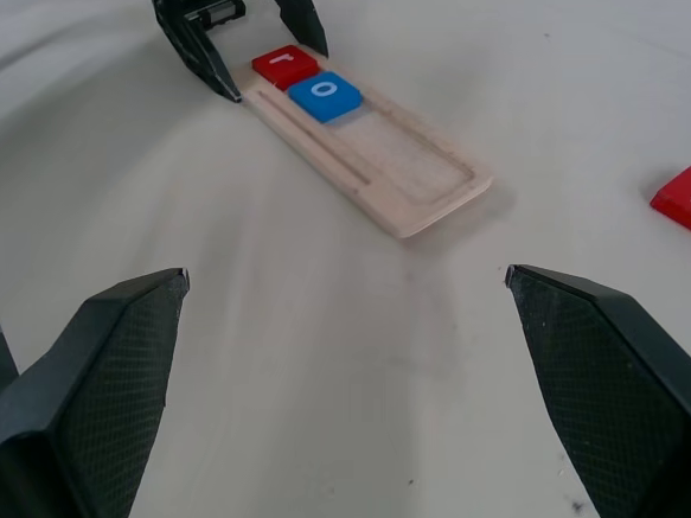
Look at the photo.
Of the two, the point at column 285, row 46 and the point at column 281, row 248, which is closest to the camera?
point at column 281, row 248
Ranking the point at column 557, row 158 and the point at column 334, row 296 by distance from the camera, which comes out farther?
point at column 557, row 158
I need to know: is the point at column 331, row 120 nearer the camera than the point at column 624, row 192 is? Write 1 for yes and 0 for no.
0
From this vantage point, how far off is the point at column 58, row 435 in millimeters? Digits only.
55
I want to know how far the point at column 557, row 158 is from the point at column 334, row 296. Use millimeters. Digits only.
138
